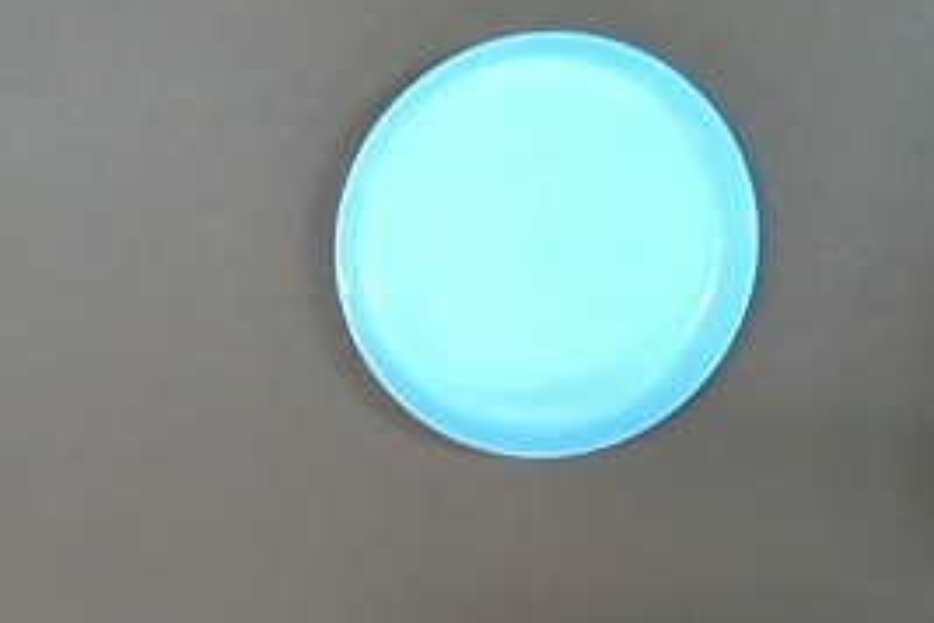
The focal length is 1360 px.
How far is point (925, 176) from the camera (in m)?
0.60
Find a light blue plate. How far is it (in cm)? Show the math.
Pixel: (547, 236)
Opposite edges: (547, 33), (547, 456)
Span in pixels = 456 - 33 = 423 px
Physical span: about 18.4 cm
Depth = focal length * physical span / span in pixels = 1360 * 18.4 / 423 = 59.2 cm
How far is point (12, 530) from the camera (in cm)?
65.5
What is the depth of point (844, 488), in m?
0.63
